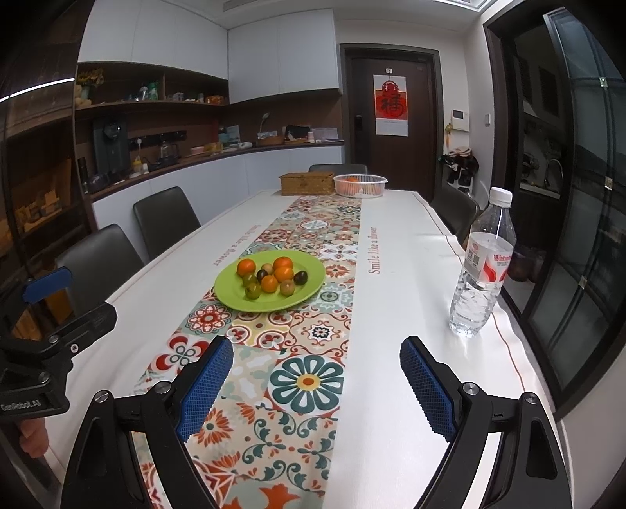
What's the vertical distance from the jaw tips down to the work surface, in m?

around 0.166m

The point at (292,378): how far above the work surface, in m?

around 0.000m

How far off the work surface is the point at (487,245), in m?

around 0.154m

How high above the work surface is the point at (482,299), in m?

around 0.078m

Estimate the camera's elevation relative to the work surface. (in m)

around 0.263m

